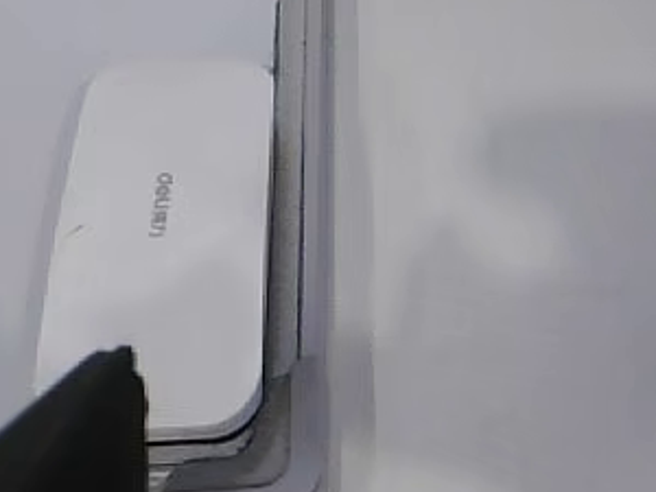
Operator: Point (593, 16) and point (90, 138): which of them is farther from the lens?
Robot: point (593, 16)
Operator: Please determine how far apart point (617, 182) and point (429, 370) are. Measure in m. No need to be exact.
Robot: 0.10 meters
Operator: What's the depth to point (79, 410)? Measure in m. No need to be exact.
Robot: 0.10 meters
Operator: Which is nearer in depth, point (147, 361) or point (617, 182)?
Robot: point (147, 361)
Operator: Point (429, 370) is how far from the camera? Measure in m. No need to be exact.
Robot: 0.33 meters
Operator: Point (147, 361) from point (593, 16), distance? Measure in m. No need to be exact.
Robot: 0.23 meters
Operator: What distance is point (265, 230) from the camera at? Measure in m. No need to be exact.
Robot: 0.32 meters
